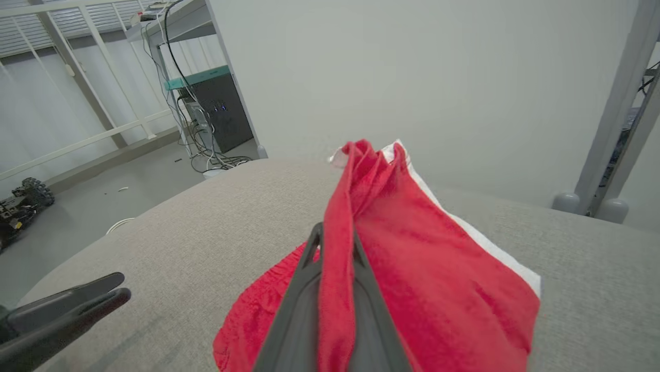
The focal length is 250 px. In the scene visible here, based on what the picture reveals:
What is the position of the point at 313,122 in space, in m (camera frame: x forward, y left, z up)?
(0.775, 0.051, 0.250)

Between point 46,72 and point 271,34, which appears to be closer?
point 271,34

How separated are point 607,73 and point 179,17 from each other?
4.209ft

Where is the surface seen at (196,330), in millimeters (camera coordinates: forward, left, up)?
(220, 117, -110)

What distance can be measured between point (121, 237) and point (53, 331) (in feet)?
1.10

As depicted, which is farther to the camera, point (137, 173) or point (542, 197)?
point (137, 173)

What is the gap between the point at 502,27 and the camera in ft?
1.34

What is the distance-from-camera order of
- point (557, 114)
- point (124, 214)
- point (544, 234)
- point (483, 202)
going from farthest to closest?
point (124, 214)
point (557, 114)
point (483, 202)
point (544, 234)

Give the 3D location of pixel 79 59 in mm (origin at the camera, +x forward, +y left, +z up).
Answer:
(1683, 1738, 1000)

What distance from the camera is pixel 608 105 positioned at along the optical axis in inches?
14.82

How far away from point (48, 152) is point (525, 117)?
2.64 metres

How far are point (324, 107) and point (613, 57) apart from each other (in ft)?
1.88

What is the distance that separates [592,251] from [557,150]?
326 millimetres

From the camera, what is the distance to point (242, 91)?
0.90 meters

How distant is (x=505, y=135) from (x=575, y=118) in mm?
105

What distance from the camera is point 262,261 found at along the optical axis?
0.917ft

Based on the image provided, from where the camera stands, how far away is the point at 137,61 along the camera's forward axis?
1918 mm

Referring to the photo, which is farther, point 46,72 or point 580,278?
point 46,72

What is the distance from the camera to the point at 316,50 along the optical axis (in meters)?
0.64

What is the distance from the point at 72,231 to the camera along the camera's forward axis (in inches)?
47.46

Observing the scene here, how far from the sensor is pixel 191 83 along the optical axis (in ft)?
4.64

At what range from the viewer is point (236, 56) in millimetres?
817

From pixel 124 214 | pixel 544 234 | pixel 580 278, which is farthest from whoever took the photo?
pixel 124 214
